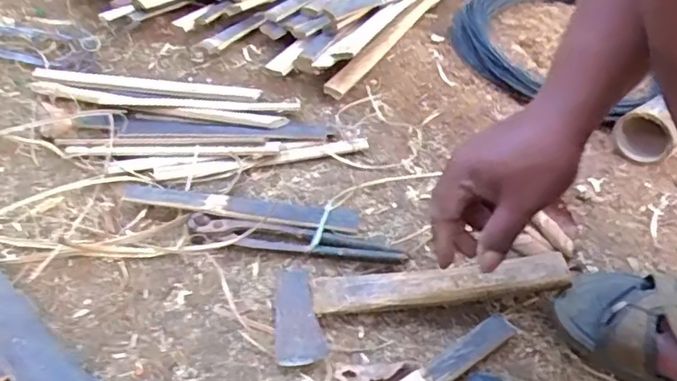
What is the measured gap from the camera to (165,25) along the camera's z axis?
86.5 cm

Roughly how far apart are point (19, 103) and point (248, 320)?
0.455 m

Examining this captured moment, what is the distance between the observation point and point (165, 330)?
0.526 metres

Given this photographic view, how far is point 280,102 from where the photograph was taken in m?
0.748

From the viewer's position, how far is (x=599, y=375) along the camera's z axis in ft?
1.656

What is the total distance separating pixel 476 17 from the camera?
2.924 ft

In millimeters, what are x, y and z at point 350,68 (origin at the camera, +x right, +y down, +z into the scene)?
(15, -158, 766)

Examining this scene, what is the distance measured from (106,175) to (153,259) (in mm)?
130

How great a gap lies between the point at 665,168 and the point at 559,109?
15.10 inches

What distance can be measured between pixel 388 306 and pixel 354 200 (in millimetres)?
142

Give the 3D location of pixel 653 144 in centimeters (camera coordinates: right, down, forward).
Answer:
(36.5, -5.3, 69.3)

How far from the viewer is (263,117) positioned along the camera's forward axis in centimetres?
70.1

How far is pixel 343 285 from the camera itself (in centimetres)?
54.2

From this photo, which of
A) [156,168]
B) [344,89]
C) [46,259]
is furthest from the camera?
[344,89]

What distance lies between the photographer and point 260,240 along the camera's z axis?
23.08 inches

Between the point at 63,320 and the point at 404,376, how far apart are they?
0.306 meters

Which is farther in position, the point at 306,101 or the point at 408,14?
the point at 408,14

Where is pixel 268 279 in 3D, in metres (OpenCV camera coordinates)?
(-0.067, 0.086, 0.563)

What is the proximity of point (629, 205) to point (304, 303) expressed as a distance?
0.384 metres

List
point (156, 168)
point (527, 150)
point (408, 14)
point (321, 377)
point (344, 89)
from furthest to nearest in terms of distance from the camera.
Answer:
point (408, 14) → point (344, 89) → point (156, 168) → point (321, 377) → point (527, 150)

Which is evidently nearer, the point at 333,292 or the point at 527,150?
the point at 527,150

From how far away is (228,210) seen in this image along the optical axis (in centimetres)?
59.9

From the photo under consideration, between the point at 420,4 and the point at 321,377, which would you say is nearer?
the point at 321,377
